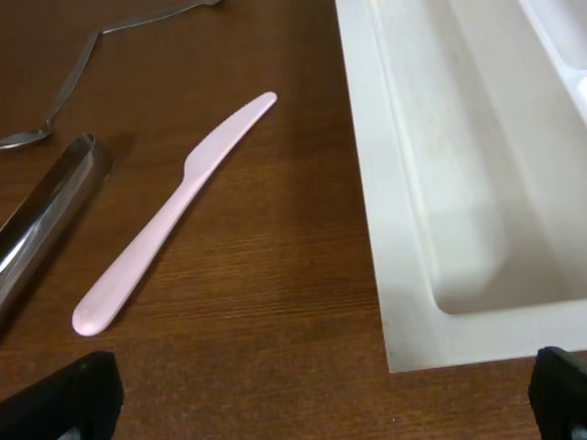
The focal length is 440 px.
Compare the depth of the surface at (170, 432) and the surface at (36, 293); which is closer to the camera? -> The surface at (170, 432)
Tell me the distance between the camera and the surface at (304, 131). Answer in m. -> ~0.261 m
Work out how far the surface at (326, 19) is from the surface at (215, 419). Answer in m. -> ~0.269 m
